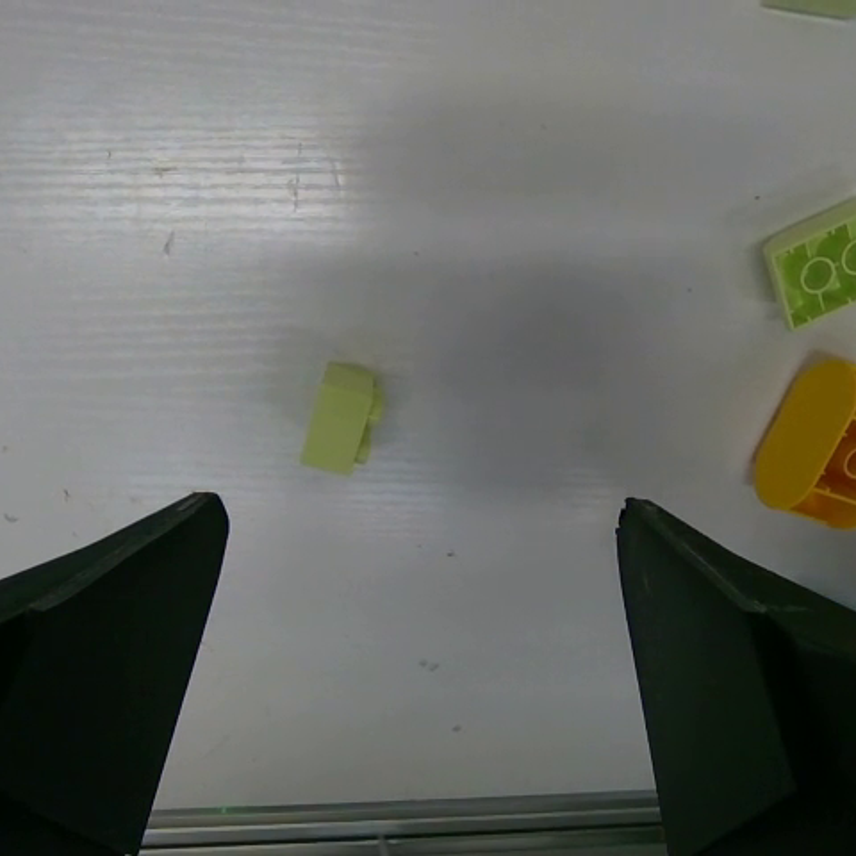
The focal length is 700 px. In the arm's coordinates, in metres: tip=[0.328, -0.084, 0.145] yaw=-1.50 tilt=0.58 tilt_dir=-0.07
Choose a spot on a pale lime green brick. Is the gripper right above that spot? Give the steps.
Pale lime green brick: pixel (350, 400)
Where the gripper would land: (393, 375)
Error right in the image: about -0.016 m
Error up in the image: about -0.003 m
Image right, in the arm's axes = (cos(yaw), sin(yaw)) = (cos(-1.50), sin(-1.50)) = (0.071, -0.997)
Image up, in the arm's axes = (-sin(yaw), cos(yaw)) = (0.997, 0.071)
Move = error right * image right + error up * image up = -0.016 * (0.071, -0.997) + (-0.003) * (0.997, 0.071) = (-0.004, 0.016) m
Goal = tip + move = (0.328, -0.084) + (-0.004, 0.016) = (0.324, -0.068) m
Length of the move = sqrt((-0.004)^2 + 0.016^2) = 0.016 m
Lined up (within 0.02 m)? 0.016 < 0.02, so yes
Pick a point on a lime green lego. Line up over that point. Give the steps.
Lime green lego: pixel (844, 254)
Where the gripper would land: (393, 375)
Error right in the image: about 0.163 m
Error up in the image: about 0.049 m
Image right, in the arm's axes = (cos(yaw), sin(yaw)) = (cos(-1.50), sin(-1.50)) = (0.071, -0.997)
Image up, in the arm's axes = (-sin(yaw), cos(yaw)) = (0.997, 0.071)
Move = error right * image right + error up * image up = 0.163 * (0.071, -0.997) + 0.049 * (0.997, 0.071) = (0.060, -0.159) m
Goal = tip + move = (0.328, -0.084) + (0.060, -0.159) = (0.388, -0.243) m
Length of the move = sqrt(0.060^2 + (-0.159)^2) = 0.170 m
Lined up before moving (within 0.02 m)? 0.170 >= 0.02, so no
